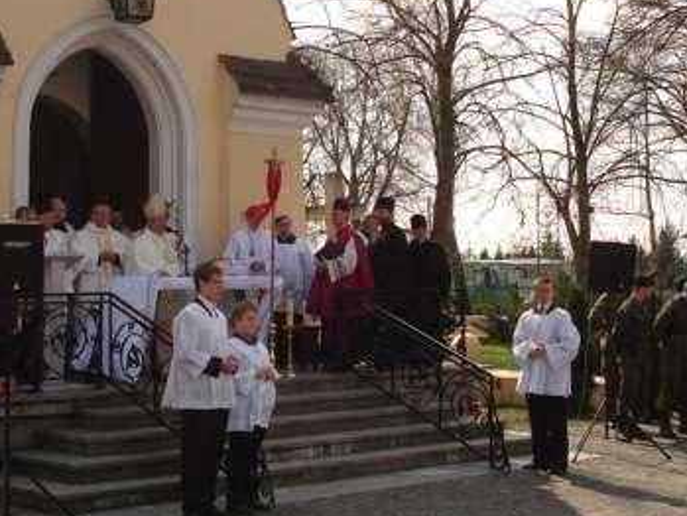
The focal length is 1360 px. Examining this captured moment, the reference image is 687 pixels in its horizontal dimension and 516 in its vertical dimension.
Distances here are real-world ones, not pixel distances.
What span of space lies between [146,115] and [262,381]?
592 centimetres

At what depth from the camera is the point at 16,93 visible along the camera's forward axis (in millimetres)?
14749

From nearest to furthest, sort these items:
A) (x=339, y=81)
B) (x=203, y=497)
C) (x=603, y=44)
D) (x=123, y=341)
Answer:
(x=203, y=497) < (x=123, y=341) < (x=603, y=44) < (x=339, y=81)

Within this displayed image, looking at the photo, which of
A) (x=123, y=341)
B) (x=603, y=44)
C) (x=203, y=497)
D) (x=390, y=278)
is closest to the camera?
(x=203, y=497)

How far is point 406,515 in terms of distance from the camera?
1150 cm

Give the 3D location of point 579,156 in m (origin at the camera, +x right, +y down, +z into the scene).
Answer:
(6.72, -2.89, 38.66)

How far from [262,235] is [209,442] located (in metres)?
5.24

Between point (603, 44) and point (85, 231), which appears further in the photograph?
point (603, 44)

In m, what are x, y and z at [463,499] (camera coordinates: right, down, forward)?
(1.08, 2.16, 12.32)

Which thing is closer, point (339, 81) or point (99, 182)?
point (99, 182)

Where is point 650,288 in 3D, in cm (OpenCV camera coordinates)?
(383, 38, 1702)

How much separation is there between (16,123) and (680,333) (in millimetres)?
8651

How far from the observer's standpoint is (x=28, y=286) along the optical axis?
39.5 ft

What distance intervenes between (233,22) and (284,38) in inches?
34.7

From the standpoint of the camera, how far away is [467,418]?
1532 cm

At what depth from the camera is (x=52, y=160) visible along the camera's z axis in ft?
57.6

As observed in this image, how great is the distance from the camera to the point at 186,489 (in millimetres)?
11030

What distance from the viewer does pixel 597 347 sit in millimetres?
18958

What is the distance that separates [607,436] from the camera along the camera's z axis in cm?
1691

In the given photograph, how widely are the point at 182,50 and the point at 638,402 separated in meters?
7.15

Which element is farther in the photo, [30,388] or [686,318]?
[686,318]

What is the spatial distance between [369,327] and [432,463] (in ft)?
6.70

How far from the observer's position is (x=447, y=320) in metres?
17.4
